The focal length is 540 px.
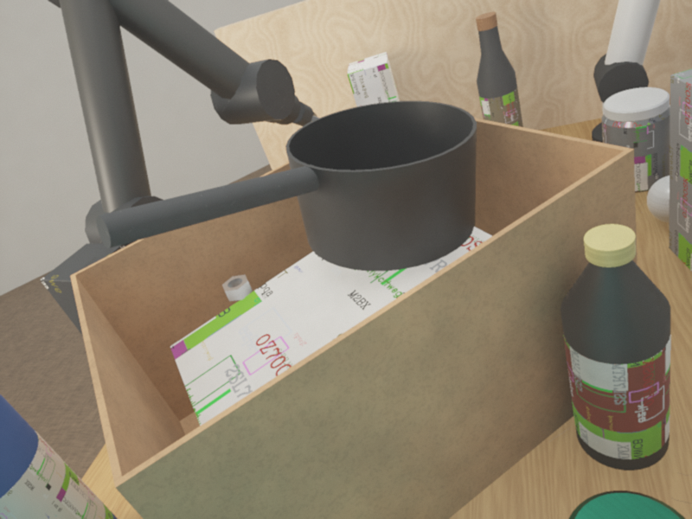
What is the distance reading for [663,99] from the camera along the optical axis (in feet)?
2.183

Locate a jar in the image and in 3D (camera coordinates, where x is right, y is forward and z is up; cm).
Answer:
[641, 131], at (36.5, 67.3, 15.9)

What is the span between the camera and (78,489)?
461 mm

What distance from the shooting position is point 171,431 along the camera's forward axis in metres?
0.533

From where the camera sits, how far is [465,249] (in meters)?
0.486

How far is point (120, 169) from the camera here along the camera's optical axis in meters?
0.620

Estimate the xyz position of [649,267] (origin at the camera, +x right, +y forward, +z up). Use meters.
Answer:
(0.338, 0.606, -0.009)

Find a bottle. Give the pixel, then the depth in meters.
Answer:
[496,76], 0.830 meters

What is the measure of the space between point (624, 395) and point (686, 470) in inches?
3.82

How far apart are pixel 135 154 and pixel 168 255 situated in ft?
0.495

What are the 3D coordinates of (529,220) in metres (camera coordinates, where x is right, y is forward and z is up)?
(0.124, 0.366, 0.027)

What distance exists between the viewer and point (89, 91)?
599 mm

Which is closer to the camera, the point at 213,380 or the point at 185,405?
the point at 213,380

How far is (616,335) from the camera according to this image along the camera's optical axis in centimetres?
35.8

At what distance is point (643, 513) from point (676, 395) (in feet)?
0.739

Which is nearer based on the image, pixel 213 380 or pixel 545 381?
pixel 545 381

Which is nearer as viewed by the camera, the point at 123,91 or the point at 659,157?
the point at 123,91

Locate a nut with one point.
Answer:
[237, 288]

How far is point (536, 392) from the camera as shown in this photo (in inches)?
17.41

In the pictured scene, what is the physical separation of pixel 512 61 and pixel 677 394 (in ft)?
2.070
